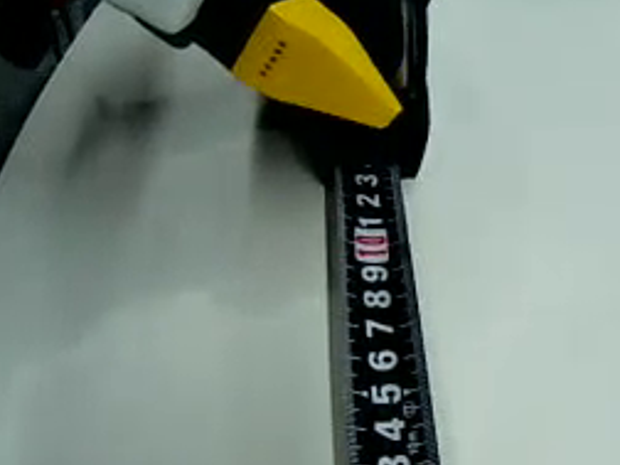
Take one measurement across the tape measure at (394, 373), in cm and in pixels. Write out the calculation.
True span ≈ 2.4 cm
Endpoints: (338, 381), (426, 370)
Apparent span = √((426 − 338)² + (381 − 370)²) = 89 px
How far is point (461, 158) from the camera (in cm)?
19.9
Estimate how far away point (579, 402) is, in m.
0.146
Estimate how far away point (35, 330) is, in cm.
16.2
